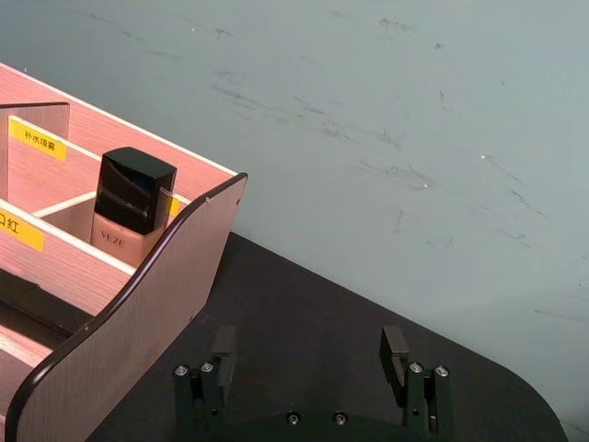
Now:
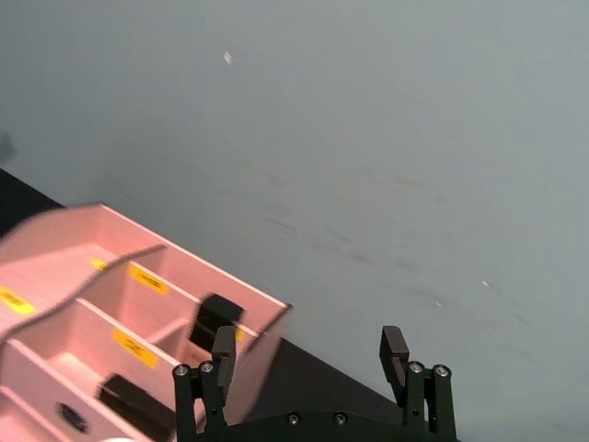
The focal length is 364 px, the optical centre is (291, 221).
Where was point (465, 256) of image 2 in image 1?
[461, 123]
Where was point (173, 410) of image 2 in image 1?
[76, 306]
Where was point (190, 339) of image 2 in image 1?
[95, 211]
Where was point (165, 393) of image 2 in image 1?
[61, 284]
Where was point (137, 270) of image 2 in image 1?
[18, 126]
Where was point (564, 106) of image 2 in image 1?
out of view
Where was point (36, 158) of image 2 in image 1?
out of view
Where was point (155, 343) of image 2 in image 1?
[47, 219]
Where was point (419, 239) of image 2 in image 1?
[406, 104]
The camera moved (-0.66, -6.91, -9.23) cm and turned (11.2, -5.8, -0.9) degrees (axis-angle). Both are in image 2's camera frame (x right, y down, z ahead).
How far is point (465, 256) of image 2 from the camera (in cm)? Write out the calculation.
Match in image 1: (461, 123)
Lens distortion: small
With the camera's turn undone = (461, 123) rotated by (-11.2, 5.8, 0.9) degrees = (503, 196)
Shift in y = 196 − 256 = -60 px
Pixels from centre = 196 − 221 = -25 px
Depth = (focal length × move down − pixels from centre × move ahead) ÷ shift = (364 × (-6.91) − (-25) × (-9.23)) ÷ (-60) = (-2515.24 − 230.75) ÷ (-60) = -2745.99 ÷ (-60) = 45.8 cm
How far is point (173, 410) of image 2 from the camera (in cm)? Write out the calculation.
Match in image 1: (76, 306)
Lens distortion: small
With the camera's turn undone = (76, 306) rotated by (-11.2, 5.8, 0.9) degrees = (109, 375)
Shift in x = 109 − 173 = -64 px
Pixels from centre = 109 − 291 = -182 px
Depth = (focal length × move right − pixels from centre × move ahead) ÷ shift = (364 × (-0.66) − (-182) × (-9.23)) ÷ (-64) = (-240.24 − 1679.86) ÷ (-64) = -1920.1 ÷ (-64) = 30.0 cm
